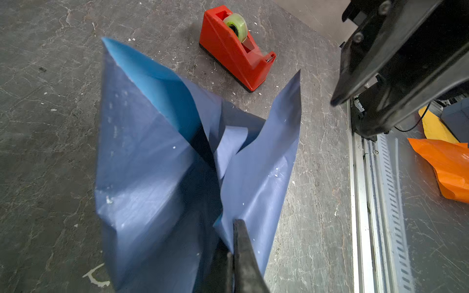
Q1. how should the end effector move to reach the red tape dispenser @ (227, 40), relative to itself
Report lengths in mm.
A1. Approximately 12mm left, 105mm up and 287mm forward.

